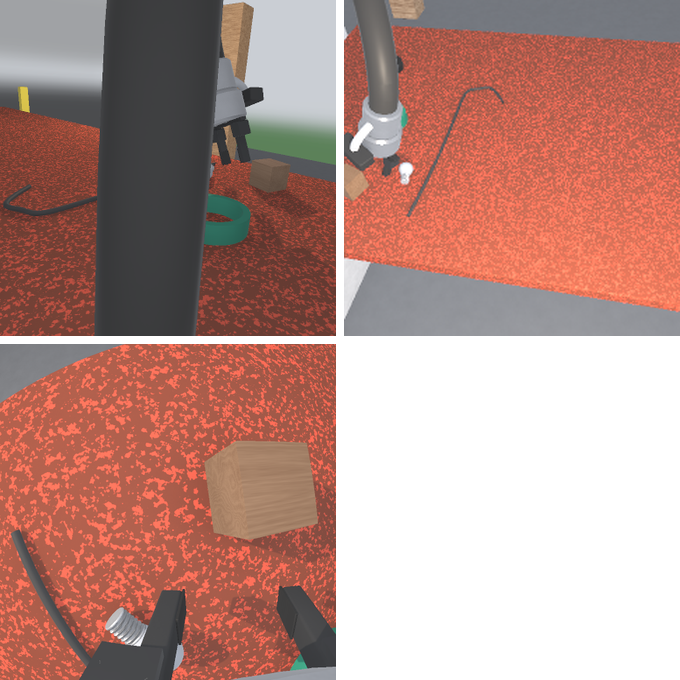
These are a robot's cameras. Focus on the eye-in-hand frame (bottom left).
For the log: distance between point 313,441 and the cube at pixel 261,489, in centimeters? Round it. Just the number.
11
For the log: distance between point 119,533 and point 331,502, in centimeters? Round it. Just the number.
17
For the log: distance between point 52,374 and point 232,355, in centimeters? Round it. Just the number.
14
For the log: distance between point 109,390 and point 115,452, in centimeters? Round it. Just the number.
4
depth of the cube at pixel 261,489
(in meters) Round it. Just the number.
0.10
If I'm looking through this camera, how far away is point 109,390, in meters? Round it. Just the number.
0.13
